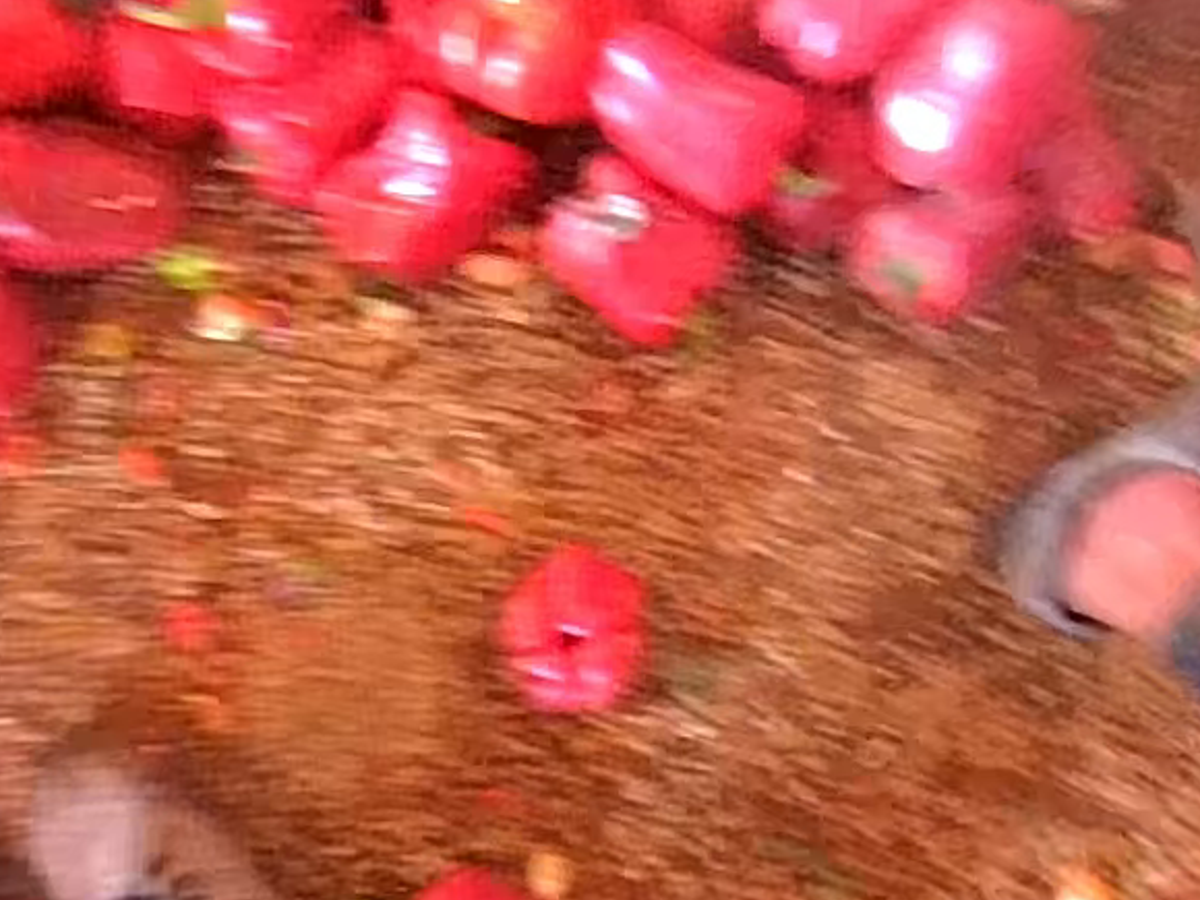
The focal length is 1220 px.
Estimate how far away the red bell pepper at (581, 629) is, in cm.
68.8
